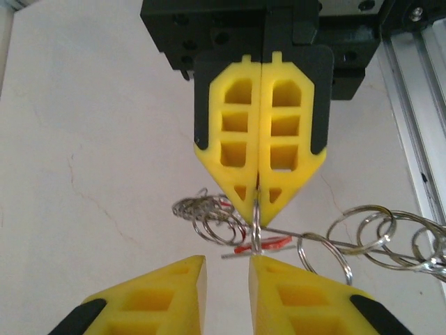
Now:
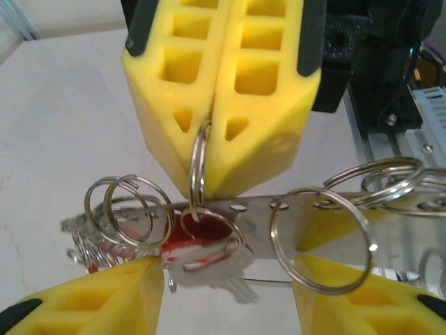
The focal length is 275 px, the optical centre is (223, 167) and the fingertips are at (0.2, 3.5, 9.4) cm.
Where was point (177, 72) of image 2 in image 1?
[231, 152]
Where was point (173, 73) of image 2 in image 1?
[229, 153]
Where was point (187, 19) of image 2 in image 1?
[231, 114]
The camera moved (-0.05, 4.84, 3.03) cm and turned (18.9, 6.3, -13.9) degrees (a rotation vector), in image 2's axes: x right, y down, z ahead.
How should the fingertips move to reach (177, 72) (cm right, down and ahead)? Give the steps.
Match in image 1: (231, 152)
Lens distortion: small
Corrected for the turn = (231, 152) rotated by (-18.9, -6.3, 13.9) degrees = (193, 243)
Parallax in y = 243 - 72 = 171 px
Pixels from centre = 243 - 167 = 76 px
Depth = (focal length × move down - pixels from centre × move ahead) / parallax = (275 × 4.84 - 76 × 3.03) / 171 = (1331 - 230.28) / 171 = 1100.72 / 171 = 6.4 cm
Right of the camera = (x - centre x) × depth / focal length = (177 - 223) × 6.4 / 275 = -1.1 cm
Down from the camera = (y - centre y) × depth / focal length = (72 - 167) × 6.4 / 275 = -2.2 cm
Offset = (right, down, depth) - fingertips = (-1.1, -2.2, 6.4) - (0.2, 3.5, 9.4) = (-1.3, -5.7, -3.0) cm
Between the fingers? no
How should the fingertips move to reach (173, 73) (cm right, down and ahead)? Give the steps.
Match in image 1: (229, 153)
Lens distortion: small
Corrected for the turn = (229, 153) rotated by (-18.9, -6.3, 13.9) degrees = (190, 243)
Parallax in y = 243 - 73 = 170 px
Pixels from centre = 243 - 167 = 76 px
Depth = (focal length × move down - pixels from centre × move ahead) / parallax = (275 × 4.84 - 76 × 3.03) / 170 = (1331 - 230.28) / 170 = 1100.72 / 170 = 6.5 cm
Right of the camera = (x - centre x) × depth / focal length = (173 - 223) × 6.5 / 275 = -1.2 cm
Down from the camera = (y - centre y) × depth / focal length = (73 - 167) × 6.5 / 275 = -2.2 cm
Offset = (right, down, depth) - fingertips = (-1.2, -2.2, 6.5) - (0.2, 3.5, 9.4) = (-1.4, -5.7, -2.9) cm
Between the fingers? no
